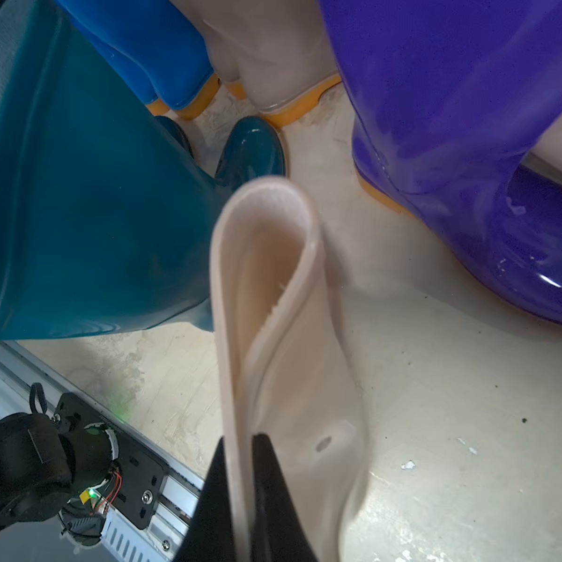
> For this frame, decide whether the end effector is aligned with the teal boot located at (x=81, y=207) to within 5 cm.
No
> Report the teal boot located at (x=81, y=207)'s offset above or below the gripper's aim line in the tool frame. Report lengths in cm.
4.4 cm up
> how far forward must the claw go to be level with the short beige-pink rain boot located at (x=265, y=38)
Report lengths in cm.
30.5 cm
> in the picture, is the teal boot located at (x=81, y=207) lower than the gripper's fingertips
No
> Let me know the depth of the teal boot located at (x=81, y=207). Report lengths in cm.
17.0 cm
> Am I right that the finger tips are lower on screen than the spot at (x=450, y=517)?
No
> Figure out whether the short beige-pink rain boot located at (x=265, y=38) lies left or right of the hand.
Right
